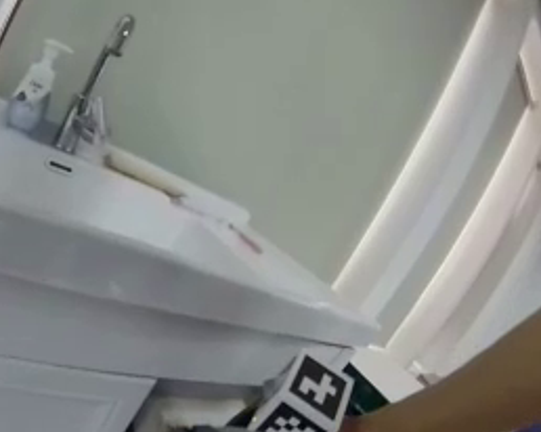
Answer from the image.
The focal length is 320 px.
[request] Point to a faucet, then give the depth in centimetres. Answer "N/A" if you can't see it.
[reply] (87, 97), 50.9 centimetres
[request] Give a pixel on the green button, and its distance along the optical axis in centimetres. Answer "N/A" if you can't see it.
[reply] N/A
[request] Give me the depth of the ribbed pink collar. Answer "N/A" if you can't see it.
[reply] N/A
